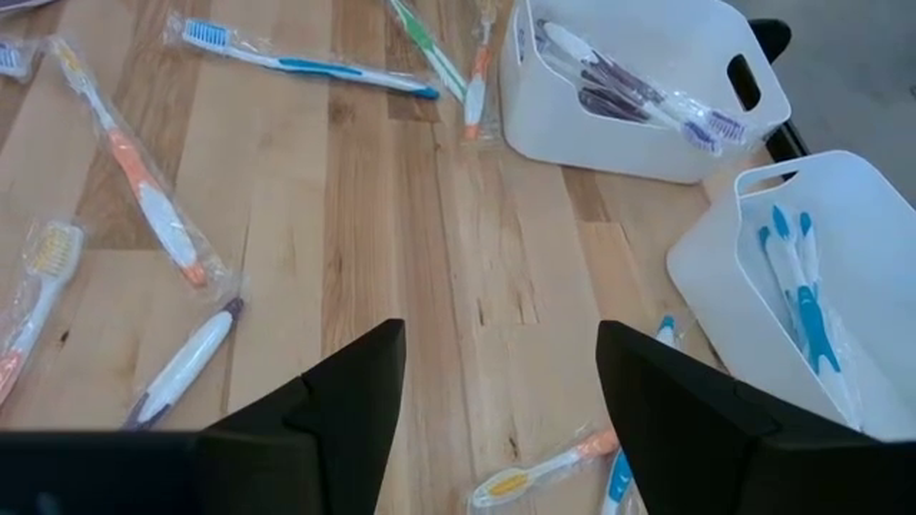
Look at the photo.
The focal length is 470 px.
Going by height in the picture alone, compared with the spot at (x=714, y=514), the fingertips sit higher.
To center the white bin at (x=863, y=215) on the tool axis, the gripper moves 11 in right and 1 in down.
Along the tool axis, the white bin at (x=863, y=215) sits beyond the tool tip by 9 in.
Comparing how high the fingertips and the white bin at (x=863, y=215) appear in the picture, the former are lower.
